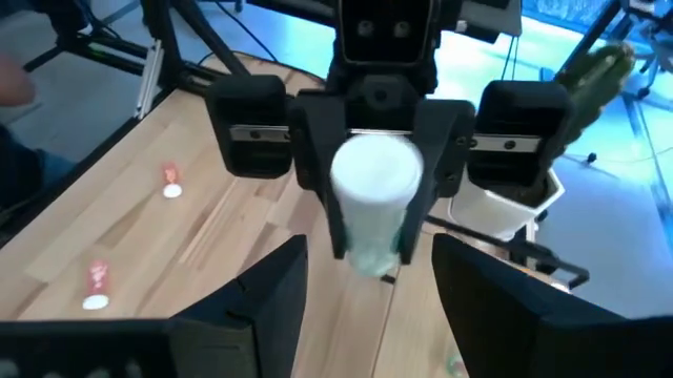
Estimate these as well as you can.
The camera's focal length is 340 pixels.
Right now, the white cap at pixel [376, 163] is 0.028 m from the gripper tips.
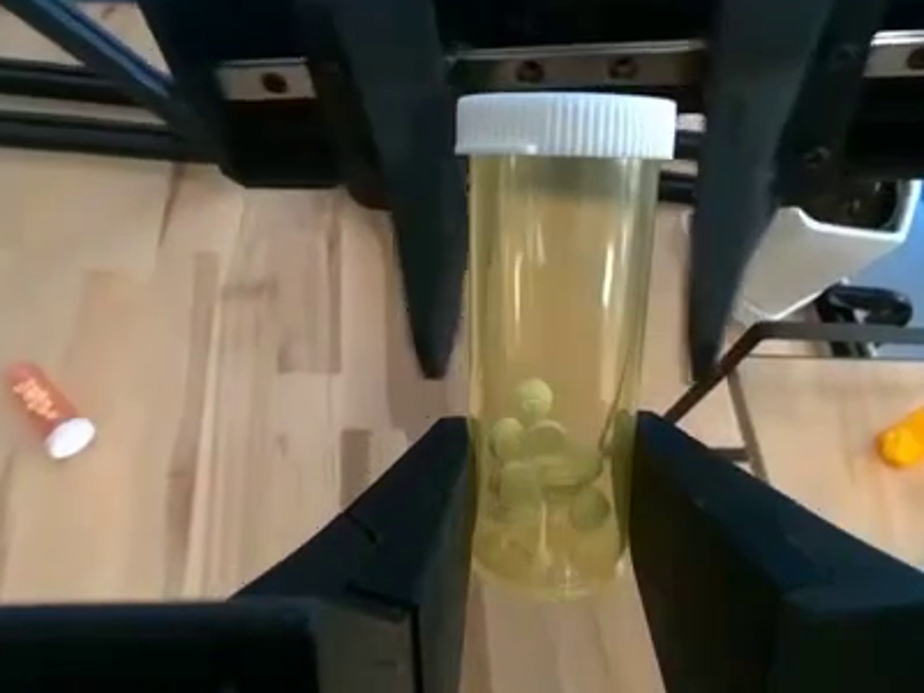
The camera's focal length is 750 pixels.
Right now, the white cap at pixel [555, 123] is 0.046 m from the gripper tips.
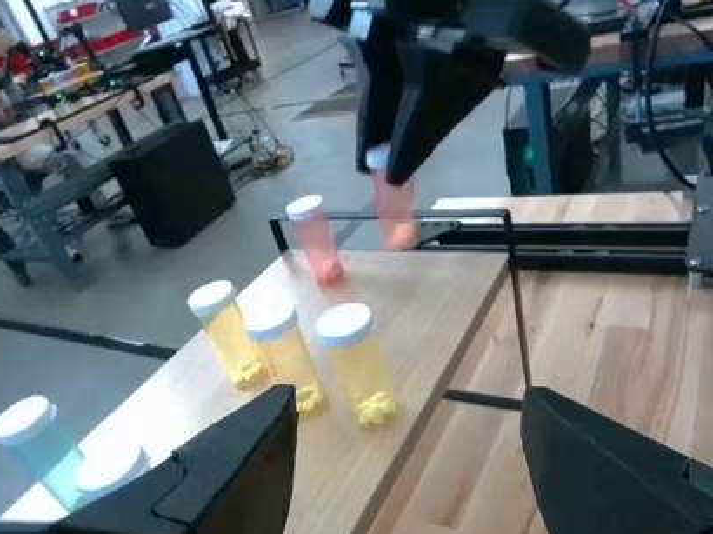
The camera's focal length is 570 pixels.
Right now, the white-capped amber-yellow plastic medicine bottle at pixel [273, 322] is 0.173 m from the gripper tips.
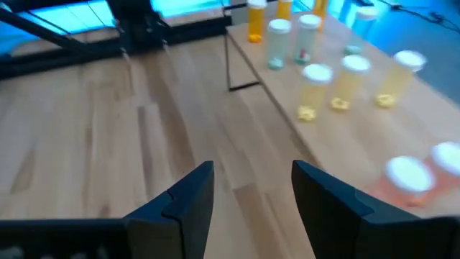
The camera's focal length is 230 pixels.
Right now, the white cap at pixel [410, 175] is 0.115 m from the gripper tips.
